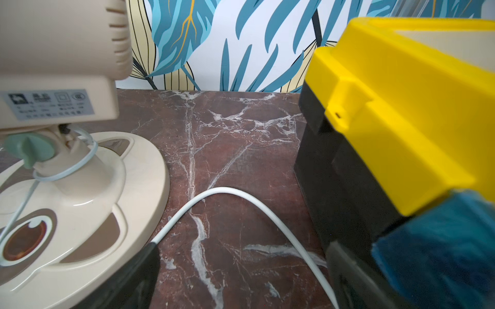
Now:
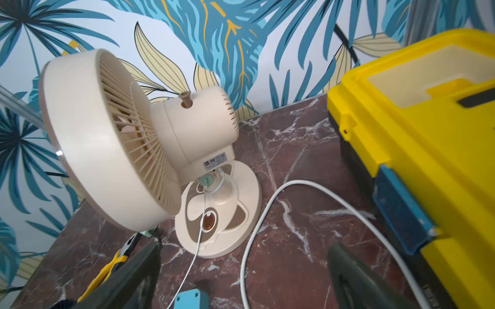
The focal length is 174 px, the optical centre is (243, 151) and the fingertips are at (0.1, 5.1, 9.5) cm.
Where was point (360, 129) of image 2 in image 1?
[382, 108]
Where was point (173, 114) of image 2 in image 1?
out of view
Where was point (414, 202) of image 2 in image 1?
out of view
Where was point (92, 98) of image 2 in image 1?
out of view
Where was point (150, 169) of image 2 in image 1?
out of view
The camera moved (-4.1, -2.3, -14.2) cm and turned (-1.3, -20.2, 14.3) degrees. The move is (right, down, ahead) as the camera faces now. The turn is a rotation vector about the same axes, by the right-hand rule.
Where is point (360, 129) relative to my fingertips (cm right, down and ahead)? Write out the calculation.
In image 1: (382, 108)
Lens distortion: small
With the camera's turn undone = (382, 108) rotated by (1.3, 20.2, -14.3) degrees = (504, 22)
Disparity in x = 504 − 360 = 144 px
Pixels from centre = 504 − 243 = 261 px
Depth = (focal length × move right − pixels from centre × move ahead) / disparity = (174 × (-4.1) − 261 × (-14.2)) / 144 = (-713.4 − (-3706.2)) / 144 = 2992.8 / 144 = 20.8 cm
Right of the camera = (x − centre x) × depth / focal length = (360 − 243) × 20.8 / 174 = 14.0 cm
Down from the camera = (y − centre y) × depth / focal length = (129 − 151) × 20.8 / 174 = -2.6 cm
Offset = (right, down, depth) − fingertips = (14.0, -2.6, 20.8) − (0.1, 5.1, 9.5) = (13.9, -7.7, 11.3) cm
If I closed now, would that point be between the fingertips? no
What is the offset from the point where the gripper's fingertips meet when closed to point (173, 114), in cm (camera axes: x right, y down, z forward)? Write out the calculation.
In image 1: out of view, so can't triangulate
Depth ≈ 24.7 cm
Right of the camera ≈ -9.9 cm
Down from the camera ≈ -4.9 cm
Offset = (right, down, depth) − fingertips = (-9.9, -4.9, 24.7) − (0.1, 5.1, 9.5) = (-10.0, -10.0, 15.2) cm
If I closed now, would that point be between the fingertips? no
